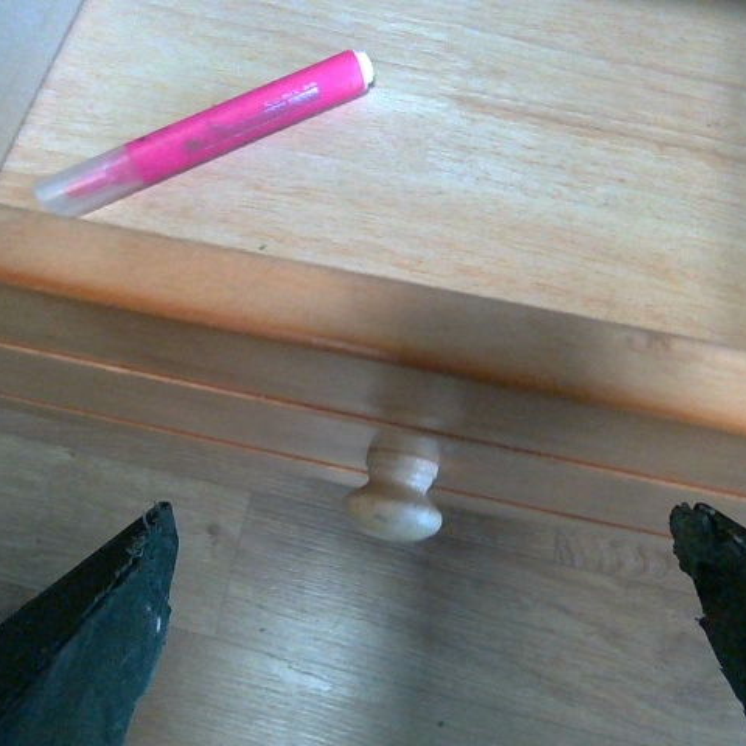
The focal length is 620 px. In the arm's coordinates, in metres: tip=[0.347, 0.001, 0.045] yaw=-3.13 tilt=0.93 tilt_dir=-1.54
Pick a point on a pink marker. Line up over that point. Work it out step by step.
Pink marker: pixel (204, 131)
Going straight down, the gripper lands at: (386, 618)
Offset right in the image ~ -0.069 m
Offset up in the image ~ 0.149 m
Image right, in the arm's axes = (cos(yaw), sin(yaw)) = (cos(-3.13), sin(-3.13)) = (-1.000, -0.012)
Image up, in the arm's axes = (-sin(yaw), cos(yaw)) = (0.012, -1.000)
Move = offset right * image right + offset up * image up = -0.069 * (-1.000, -0.012) + 0.149 * (0.012, -1.000) = (0.071, -0.148) m
New position = tip + move = (0.347, 0.001) + (0.071, -0.148) = (0.418, -0.147) m
Distance to move = sqrt(0.071**2 + (-0.148)**2) = 0.164 m
Lined up before moving (within 0.02 m)? 0.164 >= 0.02, so no
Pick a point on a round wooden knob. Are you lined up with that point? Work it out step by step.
Round wooden knob: pixel (395, 490)
Going straight down, the gripper lands at: (386, 618)
Offset right in the image ~ -0.002 m
Offset up in the image ~ 0.015 m
Image right, in the arm's axes = (cos(yaw), sin(yaw)) = (cos(-3.13), sin(-3.13)) = (-1.000, -0.012)
Image up, in the arm's axes = (-sin(yaw), cos(yaw)) = (0.012, -1.000)
Move = offset right * image right + offset up * image up = -0.002 * (-1.000, -0.012) + 0.015 * (0.012, -1.000) = (0.002, -0.015) m
New position = tip + move = (0.347, 0.001) + (0.002, -0.015) = (0.349, -0.014) m
Distance to move = sqrt(0.002**2 + (-0.015)**2) = 0.015 m
Lined up (within 0.02 m)? 0.015 < 0.02, so yes
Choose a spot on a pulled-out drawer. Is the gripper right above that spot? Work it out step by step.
Pulled-out drawer: pixel (522, 356)
Going straight down, the gripper lands at: (386, 618)
Offset right in the image ~ 0.014 m
Offset up in the image ~ 0.020 m
Image right, in the arm's axes = (cos(yaw), sin(yaw)) = (cos(-3.13), sin(-3.13)) = (-1.000, -0.012)
Image up, in the arm's axes = (-sin(yaw), cos(yaw)) = (0.012, -1.000)
Move = offset right * image right + offset up * image up = 0.014 * (-1.000, -0.012) + 0.020 * (0.012, -1.000) = (-0.014, -0.020) m
New position = tip + move = (0.347, 0.001) + (-0.014, -0.020) = (0.333, -0.019) m
Distance to move = sqrt((-0.014)**2 + (-0.020)**2) = 0.024 m
Lined up (within 0.02 m)? 0.024 >= 0.02, so no
